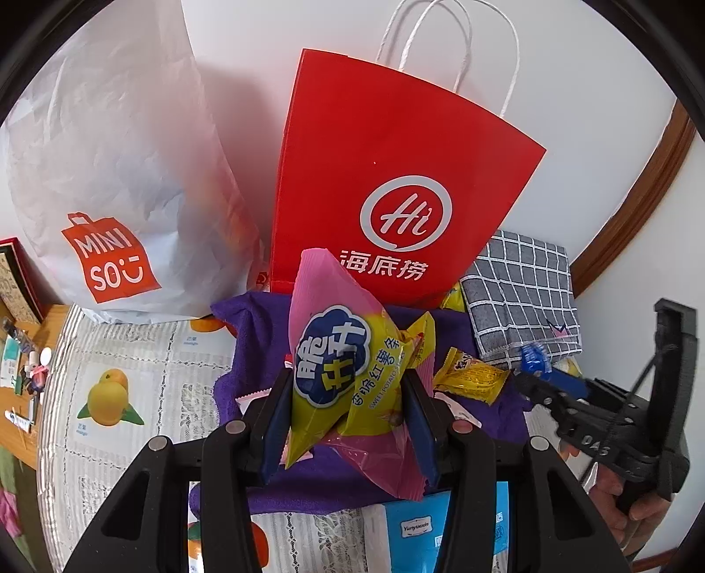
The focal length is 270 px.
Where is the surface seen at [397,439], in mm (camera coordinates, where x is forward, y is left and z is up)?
(107, -22, -58)

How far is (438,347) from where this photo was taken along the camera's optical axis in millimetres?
335

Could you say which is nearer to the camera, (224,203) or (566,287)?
(224,203)

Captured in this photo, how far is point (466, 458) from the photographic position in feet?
0.202

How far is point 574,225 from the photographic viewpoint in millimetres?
401

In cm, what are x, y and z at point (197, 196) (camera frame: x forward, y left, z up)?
(16.6, 11.1, 8.1)

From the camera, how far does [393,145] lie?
0.554 ft

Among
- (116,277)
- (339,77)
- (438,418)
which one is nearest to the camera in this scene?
(438,418)

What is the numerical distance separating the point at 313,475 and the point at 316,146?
266 millimetres

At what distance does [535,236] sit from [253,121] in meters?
0.504

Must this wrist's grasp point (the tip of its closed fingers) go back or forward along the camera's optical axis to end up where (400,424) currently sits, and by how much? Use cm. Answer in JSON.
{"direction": "back", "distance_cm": 2.4}

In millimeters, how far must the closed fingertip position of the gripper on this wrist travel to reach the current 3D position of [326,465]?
142

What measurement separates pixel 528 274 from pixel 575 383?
0.294 meters

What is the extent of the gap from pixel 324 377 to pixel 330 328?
18 millimetres

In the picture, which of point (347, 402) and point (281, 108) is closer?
point (347, 402)

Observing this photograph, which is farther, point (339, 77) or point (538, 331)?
point (538, 331)

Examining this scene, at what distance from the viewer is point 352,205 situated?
8.30 inches

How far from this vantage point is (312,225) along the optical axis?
0.223 metres

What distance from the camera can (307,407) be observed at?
96mm

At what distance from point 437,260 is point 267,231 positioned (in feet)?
0.718

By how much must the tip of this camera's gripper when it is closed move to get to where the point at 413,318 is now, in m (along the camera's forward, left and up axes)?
(0.193, -0.080, 0.021)

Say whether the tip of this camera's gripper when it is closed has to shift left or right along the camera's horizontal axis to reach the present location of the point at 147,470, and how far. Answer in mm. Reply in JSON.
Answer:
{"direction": "left", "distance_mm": 55}

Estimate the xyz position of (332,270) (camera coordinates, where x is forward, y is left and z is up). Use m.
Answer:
(0.119, 0.007, 0.016)

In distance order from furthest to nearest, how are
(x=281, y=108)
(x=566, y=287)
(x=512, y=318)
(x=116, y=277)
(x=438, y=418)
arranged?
(x=566, y=287) > (x=512, y=318) > (x=281, y=108) > (x=116, y=277) > (x=438, y=418)

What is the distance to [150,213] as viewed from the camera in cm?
14.2

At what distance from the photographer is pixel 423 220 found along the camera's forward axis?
229 millimetres

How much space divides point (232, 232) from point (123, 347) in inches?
7.22
